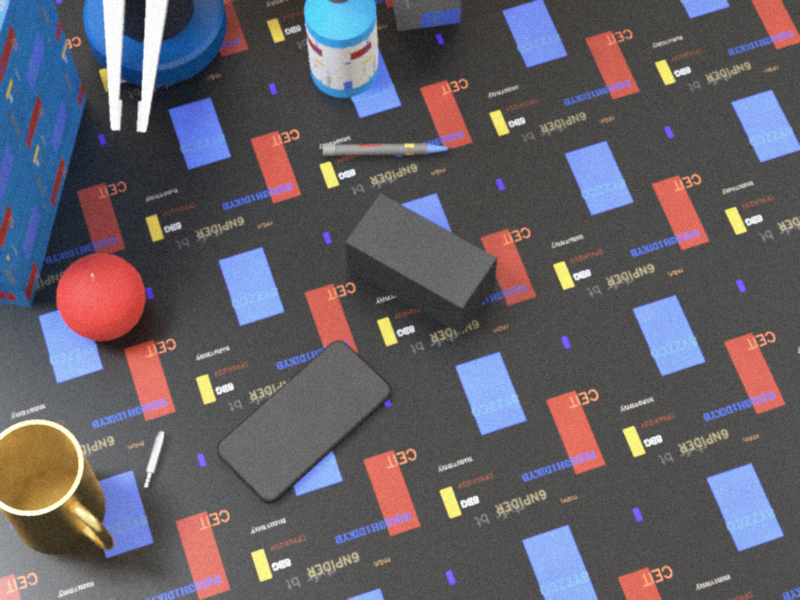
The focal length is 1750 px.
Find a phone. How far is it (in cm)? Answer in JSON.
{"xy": [303, 421], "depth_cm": 155.6}
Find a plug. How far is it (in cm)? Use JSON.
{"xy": [154, 457], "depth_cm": 154.4}
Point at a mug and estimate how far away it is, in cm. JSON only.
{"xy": [44, 482], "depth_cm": 153.9}
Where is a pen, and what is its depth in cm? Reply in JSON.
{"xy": [382, 149], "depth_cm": 166.8}
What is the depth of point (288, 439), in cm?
154.9
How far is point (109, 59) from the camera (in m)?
1.306
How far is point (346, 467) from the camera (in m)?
1.546
